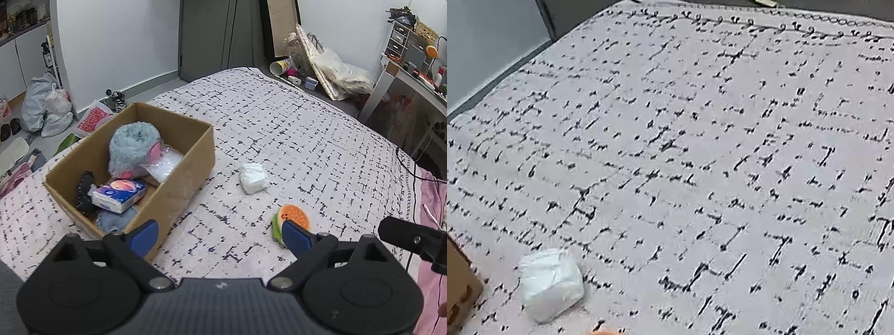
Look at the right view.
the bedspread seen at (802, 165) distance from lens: 40 cm
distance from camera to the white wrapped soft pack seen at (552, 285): 35 cm
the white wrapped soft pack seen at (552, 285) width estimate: 4 cm
